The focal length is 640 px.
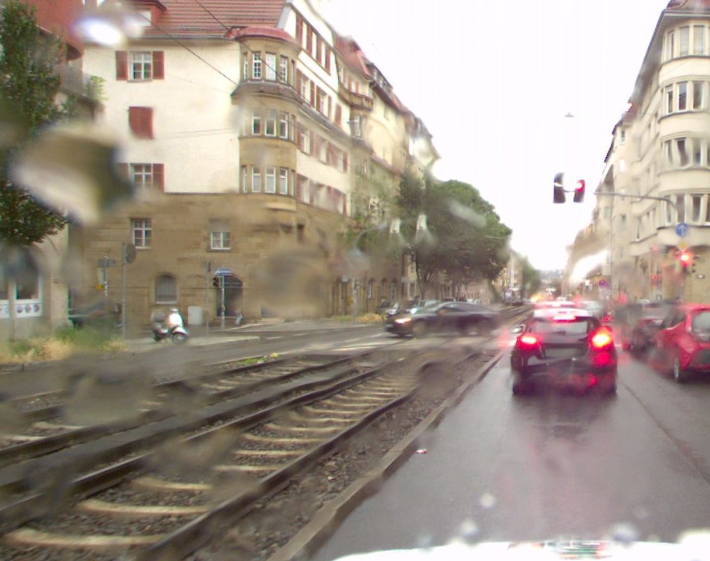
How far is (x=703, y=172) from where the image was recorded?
32301mm

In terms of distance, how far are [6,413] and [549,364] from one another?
755 centimetres

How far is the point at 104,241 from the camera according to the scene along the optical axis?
43.6m

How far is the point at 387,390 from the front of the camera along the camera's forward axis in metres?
12.3

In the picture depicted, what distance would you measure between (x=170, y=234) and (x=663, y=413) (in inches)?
1476

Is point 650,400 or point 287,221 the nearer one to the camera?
point 650,400

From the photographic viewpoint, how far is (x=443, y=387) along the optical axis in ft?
38.9

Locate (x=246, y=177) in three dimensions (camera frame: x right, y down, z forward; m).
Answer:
(-5.57, -5.79, 40.45)

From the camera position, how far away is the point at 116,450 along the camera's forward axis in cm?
744

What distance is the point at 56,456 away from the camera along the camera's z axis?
7.15 metres

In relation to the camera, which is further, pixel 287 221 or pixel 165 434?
pixel 287 221

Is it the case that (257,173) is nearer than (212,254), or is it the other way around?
(212,254)

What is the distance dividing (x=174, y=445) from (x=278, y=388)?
4.44 metres

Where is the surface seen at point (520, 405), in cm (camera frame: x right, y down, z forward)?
(245, 183, 914)

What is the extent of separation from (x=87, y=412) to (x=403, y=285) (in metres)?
62.0

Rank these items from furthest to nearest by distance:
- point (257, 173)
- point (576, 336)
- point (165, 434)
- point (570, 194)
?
point (257, 173) > point (570, 194) > point (576, 336) > point (165, 434)

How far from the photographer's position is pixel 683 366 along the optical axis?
1047cm

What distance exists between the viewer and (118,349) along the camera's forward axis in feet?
64.1

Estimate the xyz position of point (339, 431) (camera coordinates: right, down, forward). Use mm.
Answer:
(-112, 1926, 8600)

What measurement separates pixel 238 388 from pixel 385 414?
3.61m

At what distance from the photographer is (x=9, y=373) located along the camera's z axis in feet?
53.2

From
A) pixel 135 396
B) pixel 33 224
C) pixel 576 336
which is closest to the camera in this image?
pixel 576 336

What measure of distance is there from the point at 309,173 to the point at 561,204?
24285 millimetres
